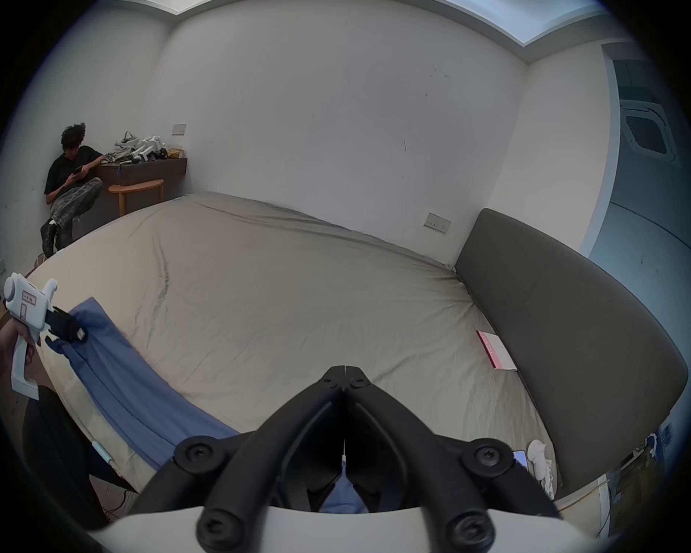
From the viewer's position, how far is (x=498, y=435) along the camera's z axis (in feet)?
1.165

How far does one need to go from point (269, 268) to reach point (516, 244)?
111.9 centimetres

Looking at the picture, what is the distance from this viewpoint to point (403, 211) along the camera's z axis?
1313mm

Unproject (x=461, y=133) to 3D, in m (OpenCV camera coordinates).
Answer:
(0.742, -0.926, 1.009)

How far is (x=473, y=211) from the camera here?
4.047 feet

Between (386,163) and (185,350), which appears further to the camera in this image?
(386,163)

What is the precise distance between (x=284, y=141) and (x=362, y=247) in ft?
2.895

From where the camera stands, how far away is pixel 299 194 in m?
1.331

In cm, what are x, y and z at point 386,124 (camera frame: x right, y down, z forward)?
(25.3, -93.8, 106.5)

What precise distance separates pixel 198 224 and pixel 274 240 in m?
0.408

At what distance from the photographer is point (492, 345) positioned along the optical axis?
27.65 inches

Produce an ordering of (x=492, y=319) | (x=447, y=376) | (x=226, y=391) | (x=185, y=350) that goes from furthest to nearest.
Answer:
(x=492, y=319) → (x=447, y=376) → (x=185, y=350) → (x=226, y=391)

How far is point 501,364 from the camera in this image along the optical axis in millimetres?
611

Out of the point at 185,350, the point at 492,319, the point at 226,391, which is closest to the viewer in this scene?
the point at 226,391

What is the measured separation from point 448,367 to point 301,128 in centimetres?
147.8

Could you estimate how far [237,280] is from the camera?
611 mm

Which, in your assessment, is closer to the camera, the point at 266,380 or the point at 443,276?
the point at 266,380

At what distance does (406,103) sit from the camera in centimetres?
97.6

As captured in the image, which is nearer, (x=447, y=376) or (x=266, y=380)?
(x=266, y=380)

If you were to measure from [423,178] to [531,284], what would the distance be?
90.0cm

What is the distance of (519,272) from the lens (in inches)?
29.40

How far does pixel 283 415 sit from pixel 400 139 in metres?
1.421

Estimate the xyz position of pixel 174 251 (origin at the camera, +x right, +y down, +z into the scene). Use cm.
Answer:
(-64.7, -9.8, 61.9)
